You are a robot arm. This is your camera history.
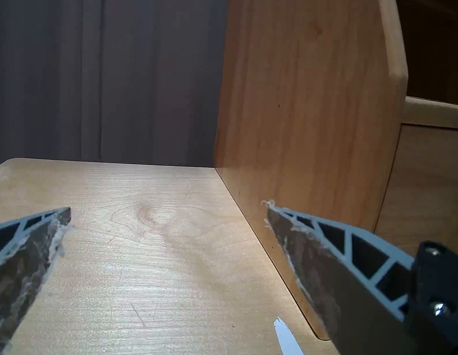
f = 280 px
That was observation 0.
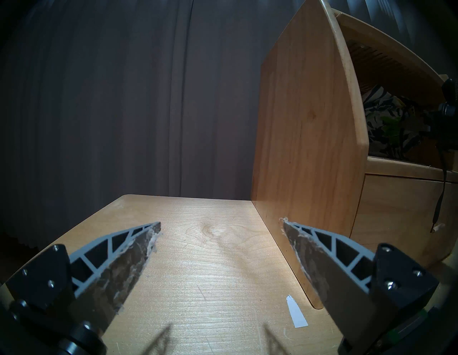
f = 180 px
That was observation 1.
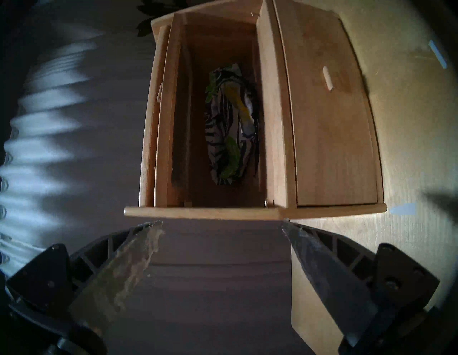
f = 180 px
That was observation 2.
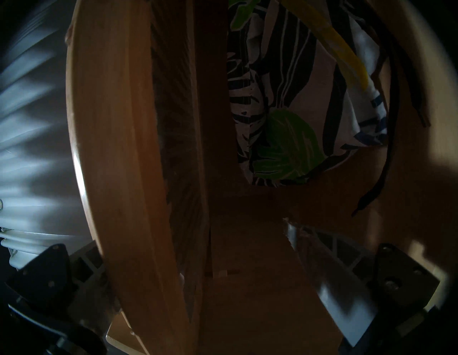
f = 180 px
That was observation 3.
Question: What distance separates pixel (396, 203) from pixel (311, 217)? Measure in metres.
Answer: I'd say 0.117 m.

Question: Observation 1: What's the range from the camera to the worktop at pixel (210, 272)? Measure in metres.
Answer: The worktop at pixel (210, 272) sits about 0.229 m away.

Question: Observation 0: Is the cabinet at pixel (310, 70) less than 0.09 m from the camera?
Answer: No.

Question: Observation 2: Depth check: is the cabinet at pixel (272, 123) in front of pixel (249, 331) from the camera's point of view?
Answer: Yes.

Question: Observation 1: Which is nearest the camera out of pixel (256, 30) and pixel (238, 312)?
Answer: Pixel (238, 312), I think.

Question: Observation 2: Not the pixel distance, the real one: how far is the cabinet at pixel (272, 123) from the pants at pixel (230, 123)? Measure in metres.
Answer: I'd say 0.149 m.

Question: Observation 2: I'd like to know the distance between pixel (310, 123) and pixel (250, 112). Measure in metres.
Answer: approx 0.140 m

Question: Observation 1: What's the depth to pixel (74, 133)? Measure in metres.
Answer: I'd estimate 0.869 m.

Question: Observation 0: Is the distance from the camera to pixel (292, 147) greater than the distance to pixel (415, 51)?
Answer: No.

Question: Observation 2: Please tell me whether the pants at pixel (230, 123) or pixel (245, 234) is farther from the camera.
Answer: Pixel (245, 234).

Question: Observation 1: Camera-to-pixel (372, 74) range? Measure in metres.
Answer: 0.272 m or so.

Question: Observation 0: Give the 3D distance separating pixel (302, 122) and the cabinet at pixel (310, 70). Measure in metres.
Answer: Looks like 0.042 m.

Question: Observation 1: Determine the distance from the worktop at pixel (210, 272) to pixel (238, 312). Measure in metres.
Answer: ~0.070 m

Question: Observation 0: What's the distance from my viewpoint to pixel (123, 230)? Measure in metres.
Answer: About 0.302 m.

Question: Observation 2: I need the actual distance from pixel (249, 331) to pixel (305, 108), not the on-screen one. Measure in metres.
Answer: Estimated: 1.145 m.

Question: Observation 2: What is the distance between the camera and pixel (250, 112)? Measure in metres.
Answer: 0.336 m or so.

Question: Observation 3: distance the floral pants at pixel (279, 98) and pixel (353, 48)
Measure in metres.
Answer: Looks like 0.091 m.

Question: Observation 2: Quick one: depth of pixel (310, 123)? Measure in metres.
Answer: Its depth is about 0.224 m.

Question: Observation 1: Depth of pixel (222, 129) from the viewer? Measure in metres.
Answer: Roughly 0.939 m.

